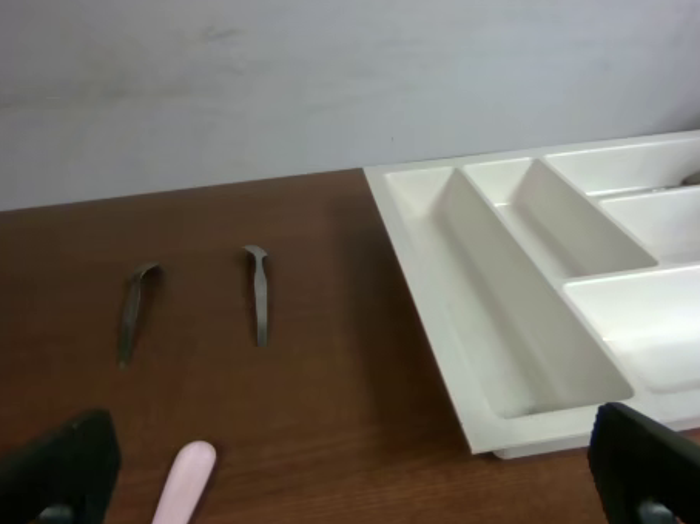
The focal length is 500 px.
Question: How much further along its pointing direction must the tool tip go to reach the level of the tray seen at (614, 285) in cm? Leave out the unit.
Answer: 21.5

Question: Compute the distance between the fingertips and the pink handle seen at (193, 464). Report lengths in cm. Leave out the unit.
Answer: 21.7

Question: For the tray seen at (614, 285), what's the left/right correction for the gripper in cm? Leave out the unit. Use signs: + is right.
Answer: +16.8

